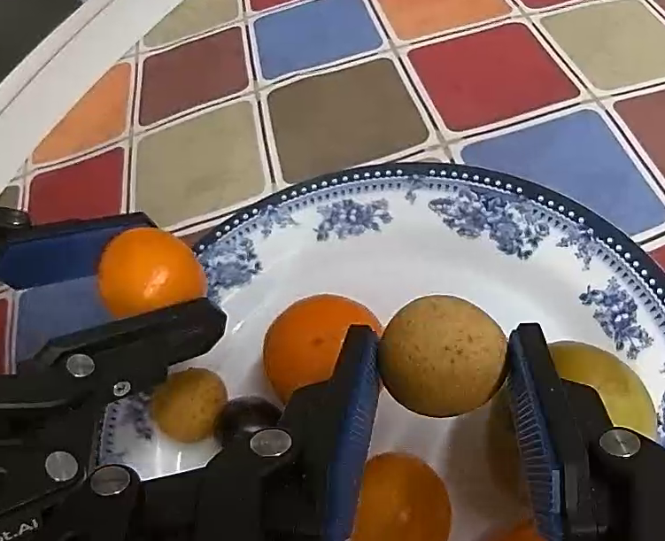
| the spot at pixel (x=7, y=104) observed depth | 34.5 centimeters |
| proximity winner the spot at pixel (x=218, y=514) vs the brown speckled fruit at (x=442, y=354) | The spot at pixel (x=218, y=514) |
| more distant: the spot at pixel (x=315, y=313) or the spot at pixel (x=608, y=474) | The spot at pixel (x=315, y=313) |
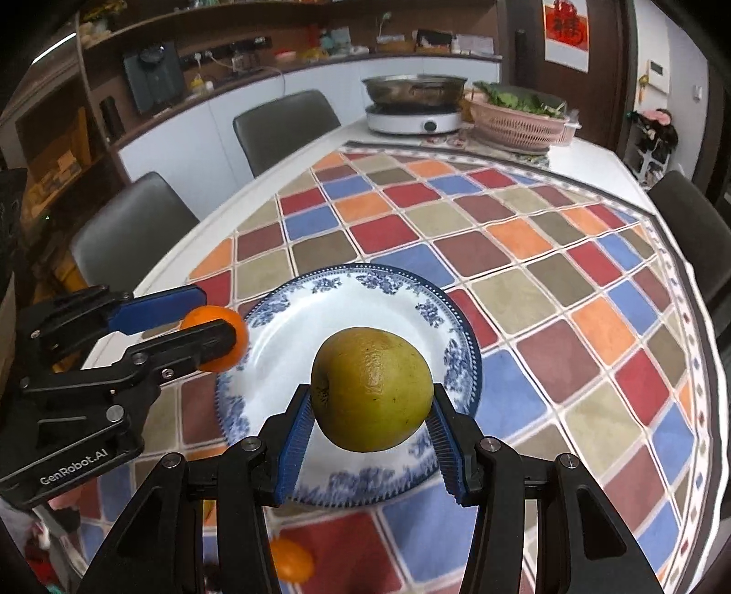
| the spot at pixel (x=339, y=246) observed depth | 32.3 centimeters |
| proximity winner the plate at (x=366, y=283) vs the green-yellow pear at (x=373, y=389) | The green-yellow pear |
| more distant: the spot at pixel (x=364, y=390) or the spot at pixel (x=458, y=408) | The spot at pixel (x=458, y=408) |
